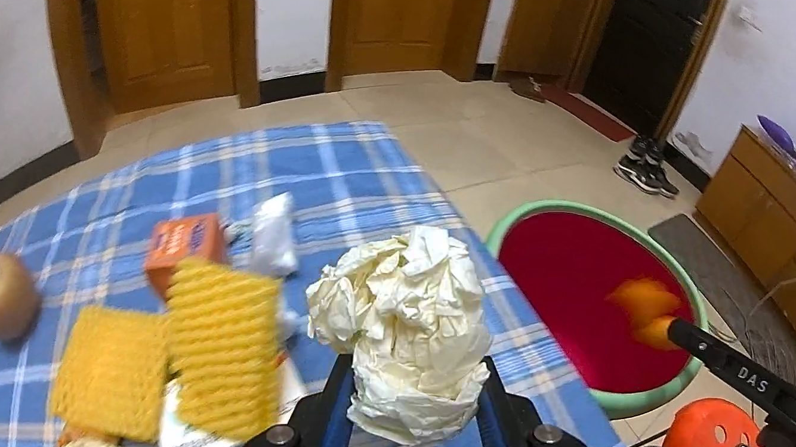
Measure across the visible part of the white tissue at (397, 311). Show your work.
Actual size ~ 5.9 cm
Endpoints: (365, 244), (456, 433)
Size in pixels = sqrt((456 - 365)**2 + (433 - 244)**2) = 210 px
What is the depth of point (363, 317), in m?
0.09
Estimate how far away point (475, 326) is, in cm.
9.5
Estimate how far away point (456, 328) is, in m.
0.09
